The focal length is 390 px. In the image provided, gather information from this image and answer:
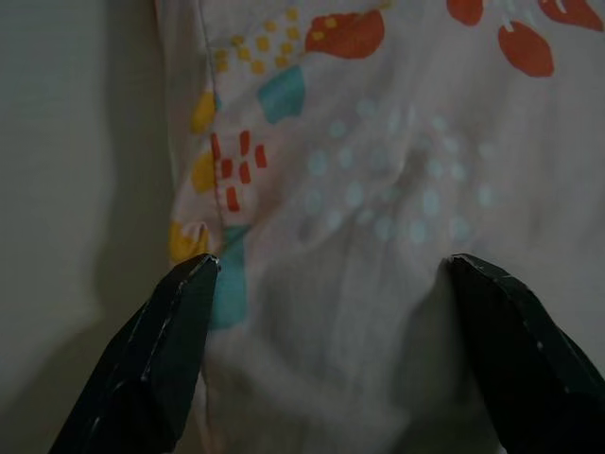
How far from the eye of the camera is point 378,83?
12.2 centimetres

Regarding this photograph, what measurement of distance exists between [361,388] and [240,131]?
7.7 cm

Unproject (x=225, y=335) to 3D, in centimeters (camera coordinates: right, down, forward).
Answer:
(-2.0, 2.8, 9.7)

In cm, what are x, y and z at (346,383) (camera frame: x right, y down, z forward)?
(0.9, 3.7, 8.9)

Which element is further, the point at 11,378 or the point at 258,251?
the point at 11,378

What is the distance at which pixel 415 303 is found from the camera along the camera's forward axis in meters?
0.10

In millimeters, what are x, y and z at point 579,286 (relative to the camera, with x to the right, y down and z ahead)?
(80, 18, 113)

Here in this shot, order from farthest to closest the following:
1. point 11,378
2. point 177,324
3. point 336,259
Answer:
point 11,378, point 336,259, point 177,324

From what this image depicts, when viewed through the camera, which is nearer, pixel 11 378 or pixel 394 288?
pixel 394 288

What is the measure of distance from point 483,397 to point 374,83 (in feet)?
0.31

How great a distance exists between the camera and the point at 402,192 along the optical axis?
107 millimetres

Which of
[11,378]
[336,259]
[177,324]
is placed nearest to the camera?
[177,324]

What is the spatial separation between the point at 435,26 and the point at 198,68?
8.2 cm

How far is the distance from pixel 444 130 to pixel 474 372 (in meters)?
0.07

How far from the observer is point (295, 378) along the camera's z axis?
0.09 meters

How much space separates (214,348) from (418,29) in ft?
0.39

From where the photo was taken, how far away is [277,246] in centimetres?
10.2

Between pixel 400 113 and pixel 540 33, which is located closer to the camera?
pixel 400 113

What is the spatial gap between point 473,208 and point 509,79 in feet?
0.19

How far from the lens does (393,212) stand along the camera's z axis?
10.4 centimetres

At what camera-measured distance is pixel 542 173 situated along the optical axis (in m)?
0.12

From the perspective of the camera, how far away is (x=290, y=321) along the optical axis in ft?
0.31

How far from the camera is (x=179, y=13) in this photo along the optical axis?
0.475ft
